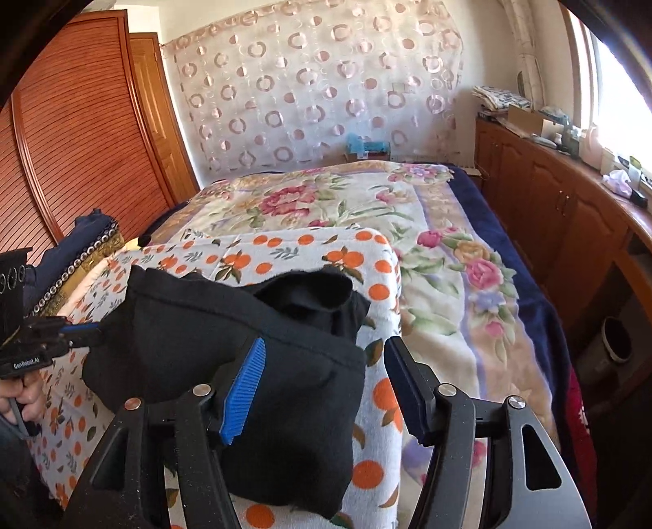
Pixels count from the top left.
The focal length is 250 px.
**Question:** Find any blanket. Give the pixel, then the depth in cm. If it isn't there, say "missing".
**Answer:** 440,260, 67.7 cm

